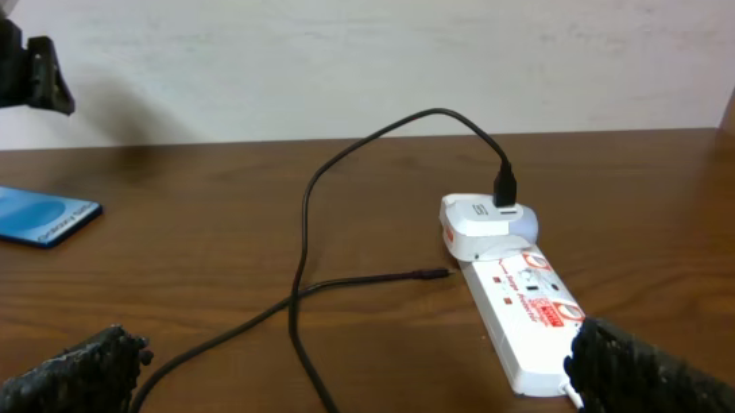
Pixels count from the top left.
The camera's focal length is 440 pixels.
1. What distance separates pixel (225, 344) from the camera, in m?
About 0.300 metres.
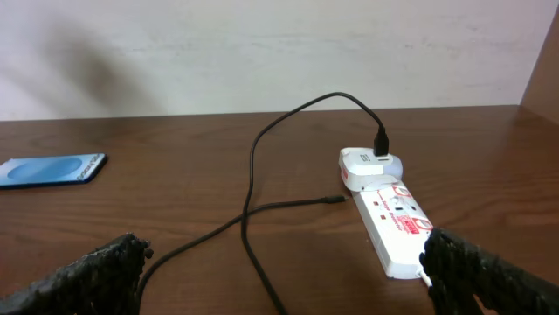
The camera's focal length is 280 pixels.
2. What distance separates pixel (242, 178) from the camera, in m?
About 0.406 metres.
